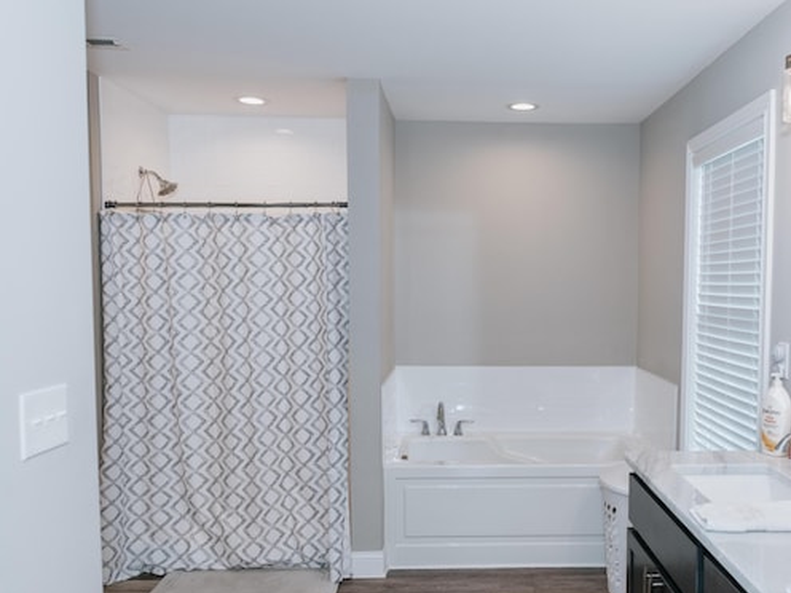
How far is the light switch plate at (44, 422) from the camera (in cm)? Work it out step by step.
Edge pixels: (44, 387), (44, 452)
True span ≈ 12.1 cm
Span in pixels = 452 − 387 = 65 px
Focal length ≈ 760 px
Distance = focal length × true span ÷ span in pixels = 760 × 12.1 ÷ 65 = 141.5 cm
